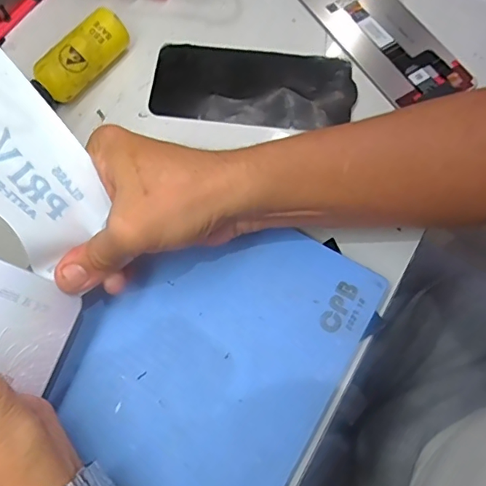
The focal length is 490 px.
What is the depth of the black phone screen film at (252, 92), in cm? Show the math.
Endpoints: (153, 79), (357, 97)
Physical span ~ 16.6 cm
Apparent span = sqrt((357 - 153)**2 + (97 - 79)**2) = 205 px
Depth = focal length * physical span / apparent span = 490 * 16.6 / 205 = 39.7 cm
